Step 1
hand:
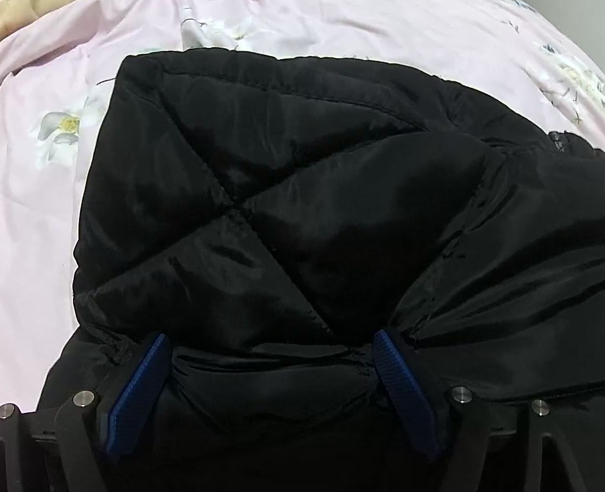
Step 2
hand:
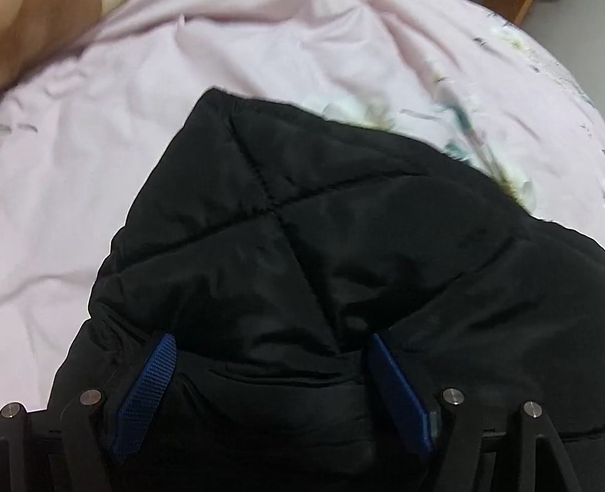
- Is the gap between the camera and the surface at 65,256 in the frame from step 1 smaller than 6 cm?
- No
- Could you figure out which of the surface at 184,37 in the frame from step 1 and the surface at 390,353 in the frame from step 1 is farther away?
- I think the surface at 184,37 in the frame from step 1.
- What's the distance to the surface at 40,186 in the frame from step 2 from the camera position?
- I'd say 18.2 cm.
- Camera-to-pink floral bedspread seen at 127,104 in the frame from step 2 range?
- 22.4 cm or so.
